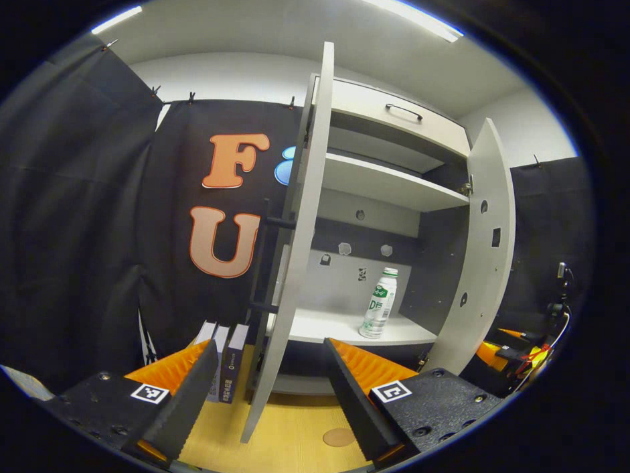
pixel 222,357 observed depth ... 37.2 cm
pixel 239,195 camera range ... 82.9 cm
deeper of pixel 297,334 and pixel 211,309 ... pixel 211,309
the bottle located at 379,303 z distance from camera ... 47.5 cm
